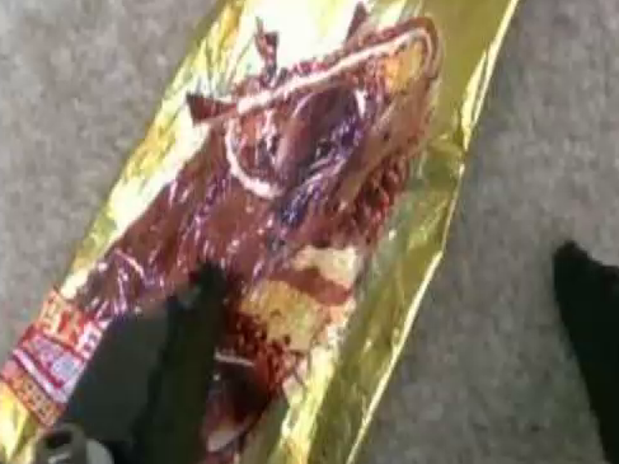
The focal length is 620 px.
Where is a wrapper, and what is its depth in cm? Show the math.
Pixel: (296, 163)
Opposite edges: (118, 180), (416, 309)
Size in the image = √((416 - 118)² + (309 - 180)²) = 325 px
Real size ≈ 6.7 cm
Distance = focal length · real size / size in the image = 620 · 6.7 / 325 = 12.8 cm
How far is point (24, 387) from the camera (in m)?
0.126
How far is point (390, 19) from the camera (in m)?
0.127
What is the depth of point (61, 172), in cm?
13.6
